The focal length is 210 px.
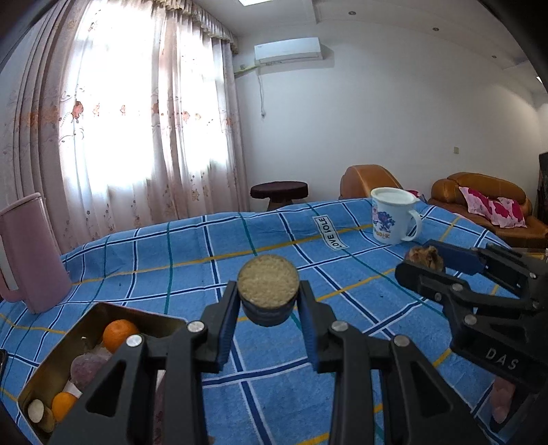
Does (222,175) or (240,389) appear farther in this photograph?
(222,175)

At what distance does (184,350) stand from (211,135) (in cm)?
214.6

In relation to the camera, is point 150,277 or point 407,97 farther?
point 407,97

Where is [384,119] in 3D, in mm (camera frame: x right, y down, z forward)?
(1371, -1345, 1915)

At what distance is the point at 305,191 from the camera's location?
2078 millimetres

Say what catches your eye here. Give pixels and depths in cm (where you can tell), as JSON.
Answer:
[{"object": "blue checked cloth", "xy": [192, 246], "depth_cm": 37.3}, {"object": "purplish fruit", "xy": [87, 370]}]

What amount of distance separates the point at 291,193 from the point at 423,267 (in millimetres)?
1996

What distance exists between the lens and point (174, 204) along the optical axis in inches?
52.69

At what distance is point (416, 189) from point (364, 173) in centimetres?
141.8

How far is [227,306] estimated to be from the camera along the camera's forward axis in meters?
0.093

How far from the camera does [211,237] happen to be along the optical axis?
0.386 meters

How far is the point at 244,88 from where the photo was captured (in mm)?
2166

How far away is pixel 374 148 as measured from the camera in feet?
6.824

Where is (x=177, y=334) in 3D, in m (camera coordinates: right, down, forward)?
(-0.036, 0.040, 0.070)

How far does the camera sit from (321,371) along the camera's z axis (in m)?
0.065

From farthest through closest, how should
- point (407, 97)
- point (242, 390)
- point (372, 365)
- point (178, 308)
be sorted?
point (407, 97) > point (178, 308) > point (242, 390) > point (372, 365)

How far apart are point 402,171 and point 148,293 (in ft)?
8.779

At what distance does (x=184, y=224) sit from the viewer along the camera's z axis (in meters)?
0.400
